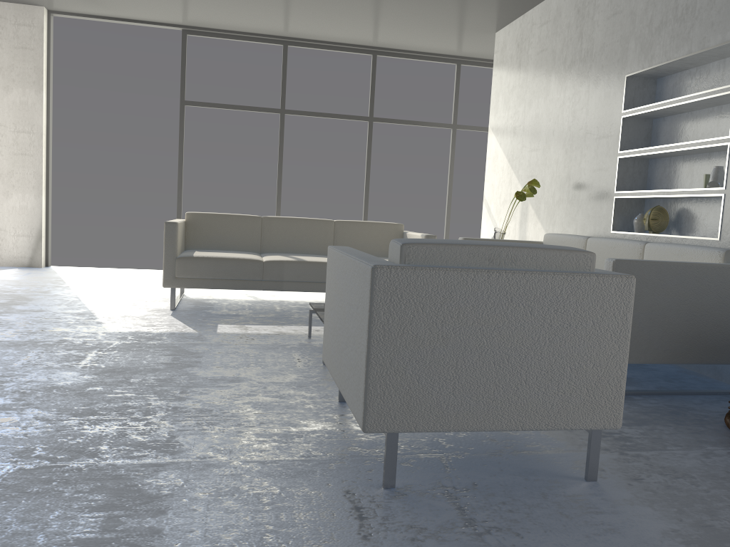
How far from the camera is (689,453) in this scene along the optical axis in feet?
6.79

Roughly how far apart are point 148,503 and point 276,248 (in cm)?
348

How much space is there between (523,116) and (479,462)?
409 cm

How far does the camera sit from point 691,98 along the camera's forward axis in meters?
3.37

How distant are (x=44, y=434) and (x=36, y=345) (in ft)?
4.19

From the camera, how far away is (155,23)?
6.32 m

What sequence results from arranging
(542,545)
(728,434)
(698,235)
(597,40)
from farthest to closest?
(597,40) > (698,235) > (728,434) > (542,545)

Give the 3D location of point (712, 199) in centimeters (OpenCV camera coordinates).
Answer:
(192, -41, 349)

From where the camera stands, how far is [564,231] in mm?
4633

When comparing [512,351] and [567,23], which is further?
[567,23]

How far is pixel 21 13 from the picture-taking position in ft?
19.6

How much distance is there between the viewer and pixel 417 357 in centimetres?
163

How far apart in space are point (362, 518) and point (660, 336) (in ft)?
5.74

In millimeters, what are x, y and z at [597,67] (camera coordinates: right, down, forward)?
(1574, -1396, 4276)

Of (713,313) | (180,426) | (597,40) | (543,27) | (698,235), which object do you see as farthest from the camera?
(543,27)

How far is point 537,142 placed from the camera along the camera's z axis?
5.09 metres

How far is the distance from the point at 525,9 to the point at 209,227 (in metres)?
3.19

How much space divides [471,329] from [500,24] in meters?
4.86

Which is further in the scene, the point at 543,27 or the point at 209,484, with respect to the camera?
the point at 543,27

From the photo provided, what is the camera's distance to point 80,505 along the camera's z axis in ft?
4.88

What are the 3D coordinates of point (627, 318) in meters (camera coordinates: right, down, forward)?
(0.72, 0.12, 1.74)

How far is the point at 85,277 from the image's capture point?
570cm
